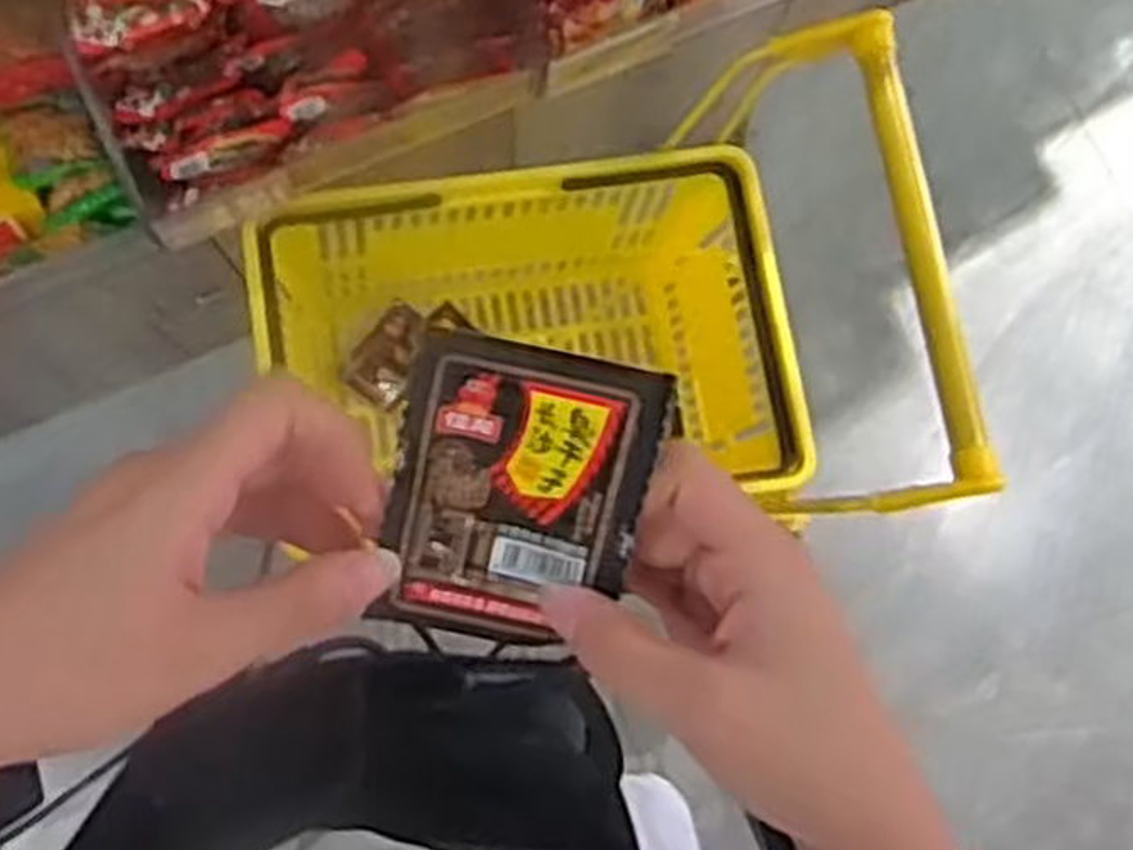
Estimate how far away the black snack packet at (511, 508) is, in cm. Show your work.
Endpoints: (562, 352), (497, 649)
Physical size ~ 8.7 cm
Apparent size = sqrt((562 - 497)**2 + (649 - 352)**2) = 304 px
Focal length ~ 1310 px
Distance from the camera = focal length * physical size / apparent size = 1310 * 8.7 / 304 = 37.5 cm
